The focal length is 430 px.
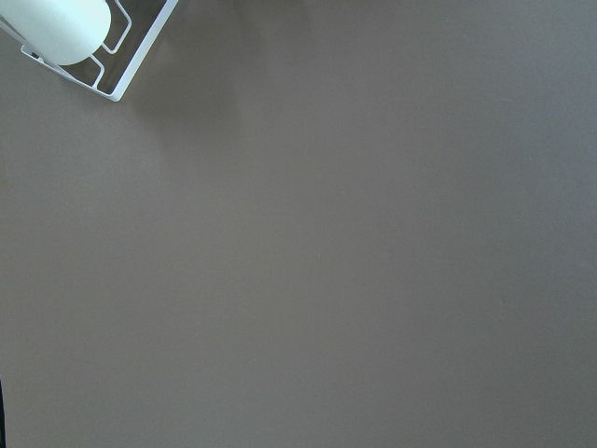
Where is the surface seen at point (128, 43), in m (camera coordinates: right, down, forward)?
(-0.184, -0.197, 0.467)

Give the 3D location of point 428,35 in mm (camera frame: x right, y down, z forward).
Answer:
(129, -190, 433)

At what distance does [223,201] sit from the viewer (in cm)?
43.4

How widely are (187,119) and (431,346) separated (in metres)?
0.328

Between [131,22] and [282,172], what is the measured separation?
0.773ft

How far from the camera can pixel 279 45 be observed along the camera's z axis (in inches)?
17.87

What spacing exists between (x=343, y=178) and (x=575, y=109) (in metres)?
0.223

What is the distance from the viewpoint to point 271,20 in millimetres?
460

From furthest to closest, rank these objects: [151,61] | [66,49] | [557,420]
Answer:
[151,61], [66,49], [557,420]

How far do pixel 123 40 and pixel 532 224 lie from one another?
0.451 meters

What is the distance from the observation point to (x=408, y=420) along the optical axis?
377mm

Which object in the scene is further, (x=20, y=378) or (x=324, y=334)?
(x=20, y=378)

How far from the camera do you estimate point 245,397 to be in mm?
400

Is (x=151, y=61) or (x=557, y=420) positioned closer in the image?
(x=557, y=420)

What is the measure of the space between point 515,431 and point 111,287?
393 millimetres

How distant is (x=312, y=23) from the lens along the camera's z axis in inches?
17.83

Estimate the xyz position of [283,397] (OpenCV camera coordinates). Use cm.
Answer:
(-1.4, 15.5, 39.5)

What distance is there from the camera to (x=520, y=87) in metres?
0.412

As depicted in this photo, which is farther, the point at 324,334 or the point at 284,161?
the point at 284,161

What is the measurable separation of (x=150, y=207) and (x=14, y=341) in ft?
0.639

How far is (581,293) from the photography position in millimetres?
375

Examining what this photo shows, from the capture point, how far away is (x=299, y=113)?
43.8 centimetres

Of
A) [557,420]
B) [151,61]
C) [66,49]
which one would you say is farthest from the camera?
[151,61]
